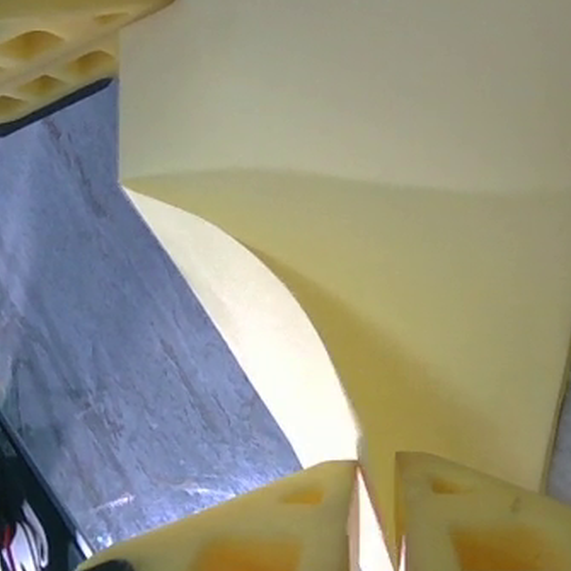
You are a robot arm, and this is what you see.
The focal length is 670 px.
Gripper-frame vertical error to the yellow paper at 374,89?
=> 4.4 cm up
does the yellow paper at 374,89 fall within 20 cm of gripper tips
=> Yes
